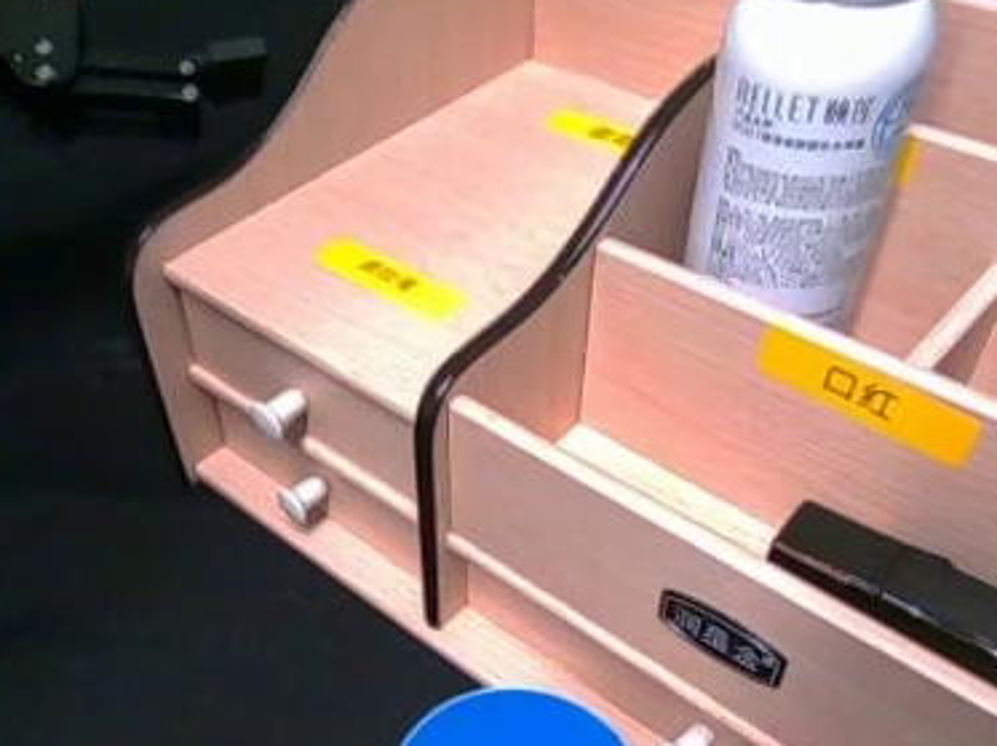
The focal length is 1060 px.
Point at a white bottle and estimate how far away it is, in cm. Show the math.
Pixel: (832, 30)
Endpoints: (722, 55), (909, 109)
Size in pixels = sqrt((909 - 722)^2 + (109 - 55)^2) = 195 px
True size ≈ 4.1 cm
Distance from the camera = focal length * true size / size in pixels = 1060 * 4.1 / 195 = 22.3 cm
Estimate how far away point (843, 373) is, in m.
0.231
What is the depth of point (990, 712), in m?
0.184
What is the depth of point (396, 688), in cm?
30.2
